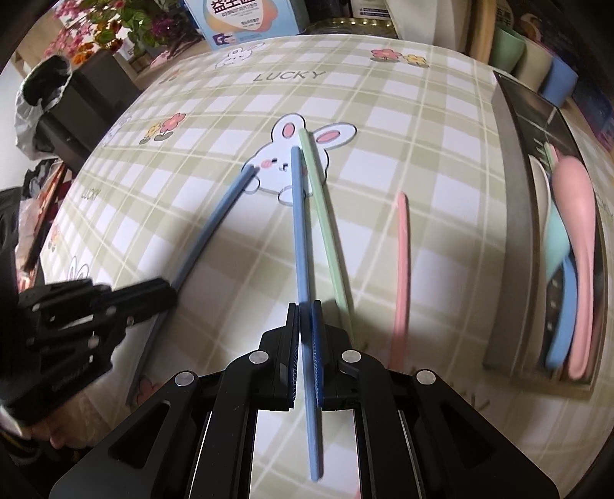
Q1. Of the spot at pixel (283, 183) and the spot at pixel (423, 371), which sits deeper in the scene?
A1. the spot at pixel (283, 183)

Q2. By what amount is the spot at pixel (484, 206) deeper than the spot at pixel (181, 387)?
A2. 6.7 cm

Q3. Find the depth of the spot at pixel (241, 121).
A3. 20.7 cm

Q4. How far is the spot at pixel (466, 352) located from the spot at pixel (283, 183)?
A4. 16.2 cm

Q5. Estimate depth: the spot at pixel (466, 352).
A5. 10.2 cm

Q6. Say the depth of the spot at pixel (439, 317).
A6. 11.3 cm

Q7. How far apart are the spot at pixel (181, 387) and the spot at pixel (439, 317) in real space, point to point?
A7. 12.7 cm

